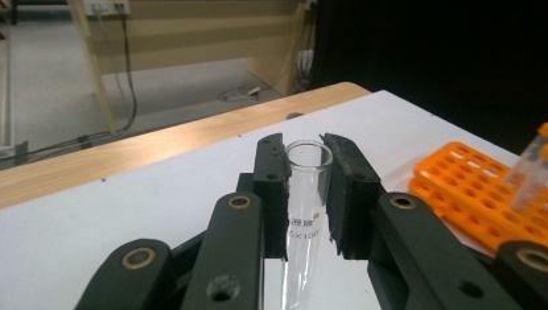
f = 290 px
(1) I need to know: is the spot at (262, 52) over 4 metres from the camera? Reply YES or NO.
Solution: NO
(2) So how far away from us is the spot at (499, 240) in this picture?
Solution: roughly 31.8 centimetres
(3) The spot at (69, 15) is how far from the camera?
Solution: roughly 318.0 centimetres
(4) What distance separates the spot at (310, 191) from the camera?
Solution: roughly 9.3 centimetres
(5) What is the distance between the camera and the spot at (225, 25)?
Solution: roughly 155.3 centimetres
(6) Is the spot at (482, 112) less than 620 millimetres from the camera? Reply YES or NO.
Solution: NO
